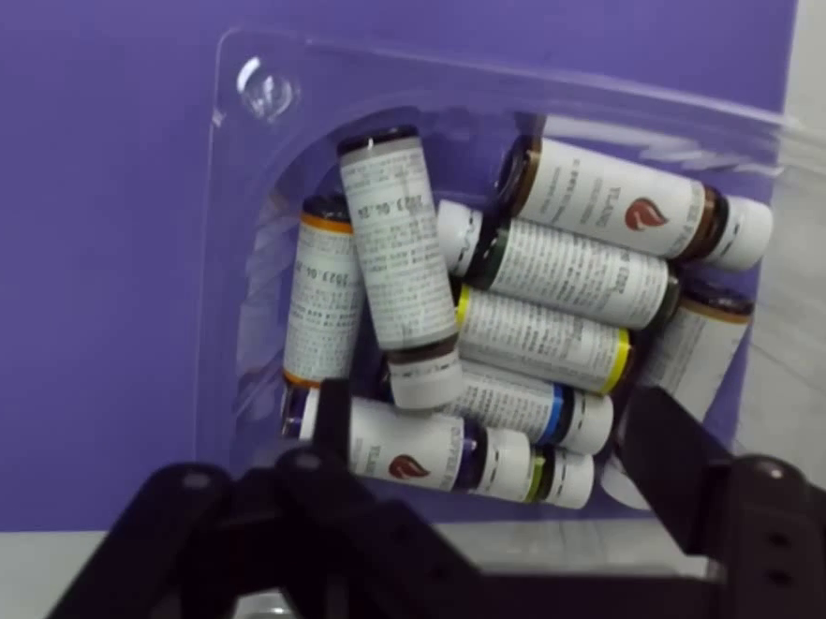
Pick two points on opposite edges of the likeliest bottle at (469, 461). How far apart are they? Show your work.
Real span ≈ 2.2 cm
Edge pixels: (464, 492), (476, 422)
Span in pixels = √((476 − 464)² + (492 − 422)²) = 71 px
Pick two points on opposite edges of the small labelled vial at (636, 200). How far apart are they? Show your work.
Real span ≈ 2.3 cm
Edge pixels: (624, 246), (646, 166)
Span in pixels = √((646 − 624)² + (246 − 166)²) = 83 px
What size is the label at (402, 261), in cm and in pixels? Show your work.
Real span ≈ 5.4 cm
Edge pixels: (378, 146), (420, 345)
Span in pixels = √((420 − 378)² + (345 − 146)²) = 203 px
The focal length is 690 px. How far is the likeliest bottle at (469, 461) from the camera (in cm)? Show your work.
Depth = focal length × real span ÷ span in pixels = 690 × 2.2 ÷ 71 = 21.4 cm
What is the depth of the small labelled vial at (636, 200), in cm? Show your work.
Depth = focal length × real span ÷ span in pixels = 690 × 2.3 ÷ 83 = 19.1 cm
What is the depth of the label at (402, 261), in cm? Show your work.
Depth = focal length × real span ÷ span in pixels = 690 × 5.4 ÷ 203 = 18.4 cm
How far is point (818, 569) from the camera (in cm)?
8.9
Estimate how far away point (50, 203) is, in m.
0.229
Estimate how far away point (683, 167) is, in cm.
20.6
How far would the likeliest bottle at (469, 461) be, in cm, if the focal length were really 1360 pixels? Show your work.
Depth = focal length × real span ÷ span in pixels = 1360 × 2.2 ÷ 71 = 42.1 cm
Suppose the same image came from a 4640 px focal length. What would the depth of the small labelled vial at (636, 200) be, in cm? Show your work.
Depth = focal length × real span ÷ span in pixels = 4640 × 2.3 ÷ 83 = 128.6 cm
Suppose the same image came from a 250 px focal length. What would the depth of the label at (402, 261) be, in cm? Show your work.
Depth = focal length × real span ÷ span in pixels = 250 × 5.4 ÷ 203 = 6.7 cm
